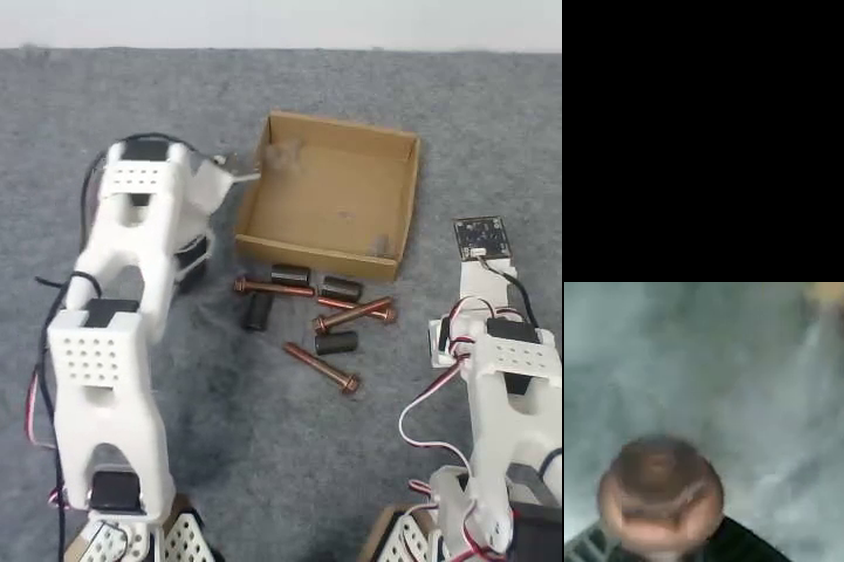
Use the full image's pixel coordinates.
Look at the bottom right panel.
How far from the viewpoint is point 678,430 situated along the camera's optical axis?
126 mm

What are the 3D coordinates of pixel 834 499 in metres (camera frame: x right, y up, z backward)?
(0.030, -0.018, -0.142)

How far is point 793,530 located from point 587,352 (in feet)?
0.21

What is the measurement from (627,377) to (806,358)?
3.5cm

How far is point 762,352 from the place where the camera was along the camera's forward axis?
119 millimetres

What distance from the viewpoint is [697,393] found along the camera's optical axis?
0.12m

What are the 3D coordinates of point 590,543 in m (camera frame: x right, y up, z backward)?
(-0.021, -0.022, -0.113)

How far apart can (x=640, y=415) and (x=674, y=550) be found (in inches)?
1.12

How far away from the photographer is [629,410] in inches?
4.78

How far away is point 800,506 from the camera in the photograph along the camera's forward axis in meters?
0.14

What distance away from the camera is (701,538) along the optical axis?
0.11m

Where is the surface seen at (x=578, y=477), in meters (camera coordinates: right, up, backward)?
(-0.026, -0.012, -0.128)

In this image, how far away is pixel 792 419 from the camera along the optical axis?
0.421 ft

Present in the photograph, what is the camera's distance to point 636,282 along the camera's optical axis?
0.11 m

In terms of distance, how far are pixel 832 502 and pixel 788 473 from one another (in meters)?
0.01

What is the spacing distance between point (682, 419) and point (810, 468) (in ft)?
0.10

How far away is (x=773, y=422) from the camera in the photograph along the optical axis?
128 mm
